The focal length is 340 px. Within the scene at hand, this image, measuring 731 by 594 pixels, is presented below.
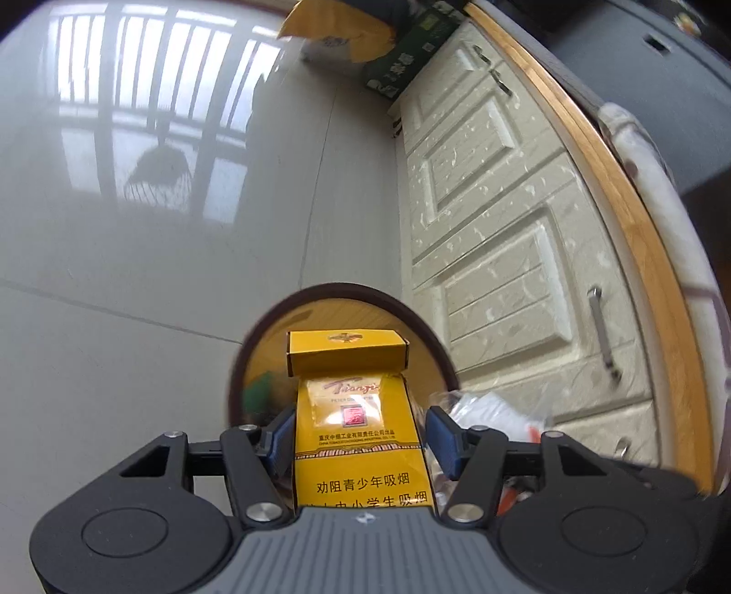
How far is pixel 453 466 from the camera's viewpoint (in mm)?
96

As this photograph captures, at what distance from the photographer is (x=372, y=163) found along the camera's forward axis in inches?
33.33

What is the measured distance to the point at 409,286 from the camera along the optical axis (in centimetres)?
68.7

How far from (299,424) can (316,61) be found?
1257 millimetres

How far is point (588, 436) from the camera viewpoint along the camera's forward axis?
0.946 ft

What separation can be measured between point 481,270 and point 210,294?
0.438 m

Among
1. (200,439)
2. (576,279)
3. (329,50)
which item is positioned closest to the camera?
(576,279)

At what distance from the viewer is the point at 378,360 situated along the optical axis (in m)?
0.144

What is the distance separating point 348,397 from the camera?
134mm

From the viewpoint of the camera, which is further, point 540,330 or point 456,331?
point 456,331

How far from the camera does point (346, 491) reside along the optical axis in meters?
0.107

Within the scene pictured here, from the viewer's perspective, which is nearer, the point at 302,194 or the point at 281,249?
the point at 281,249

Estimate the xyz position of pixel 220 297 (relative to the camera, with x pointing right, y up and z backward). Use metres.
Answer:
(-0.241, 0.061, -0.533)

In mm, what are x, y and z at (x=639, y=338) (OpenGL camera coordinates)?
(274, -4, -259)

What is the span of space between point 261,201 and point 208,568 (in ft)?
2.280

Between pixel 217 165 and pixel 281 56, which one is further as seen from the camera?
pixel 281 56

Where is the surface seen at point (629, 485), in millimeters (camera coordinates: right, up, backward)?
(63, -36, -57)

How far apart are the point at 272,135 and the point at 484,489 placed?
0.869 m

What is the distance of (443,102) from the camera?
689 mm

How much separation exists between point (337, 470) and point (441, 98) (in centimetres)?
90.5

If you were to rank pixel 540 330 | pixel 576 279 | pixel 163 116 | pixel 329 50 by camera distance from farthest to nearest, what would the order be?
pixel 329 50
pixel 163 116
pixel 540 330
pixel 576 279

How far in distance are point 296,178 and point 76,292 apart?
0.517 metres

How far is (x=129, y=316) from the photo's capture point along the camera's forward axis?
443 millimetres
